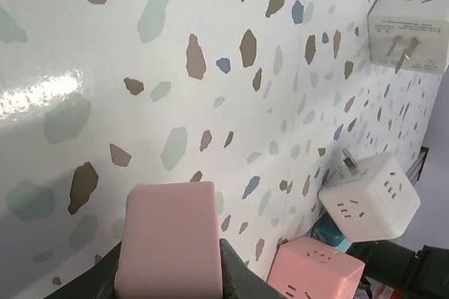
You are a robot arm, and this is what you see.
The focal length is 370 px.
Question: If you sort the pink block seen at (317, 276) and the pink socket strip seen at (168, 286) by negative x ascending, which is at index 0, the pink socket strip or the pink block seen at (317, 276)?
Answer: The pink block

Question: If the pink block seen at (317, 276) were dragged vertically to the bottom of the photo, would the bottom-left quarter contain it?
Answer: No

Question: Towing the pink socket strip and the pink block seen at (317, 276) away from the lens together, is the pink socket strip the trailing one?
Answer: Yes

